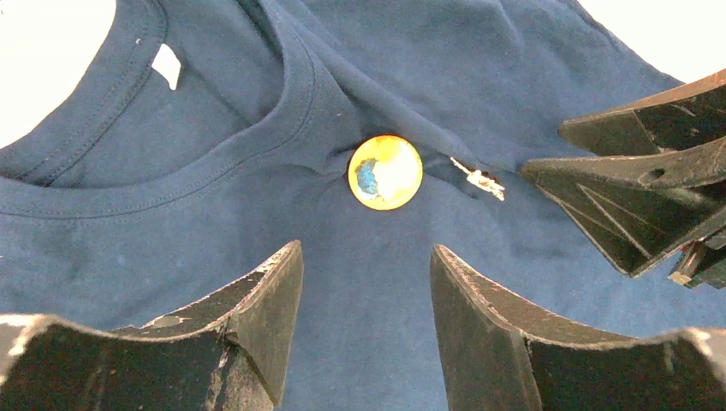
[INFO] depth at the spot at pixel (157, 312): 19.1 centimetres
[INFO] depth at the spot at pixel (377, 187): 21.6 centimetres
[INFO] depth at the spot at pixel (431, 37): 23.7 centimetres
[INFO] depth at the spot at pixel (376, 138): 21.0 centimetres
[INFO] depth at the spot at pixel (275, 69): 19.6 centimetres
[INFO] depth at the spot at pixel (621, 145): 20.9 centimetres
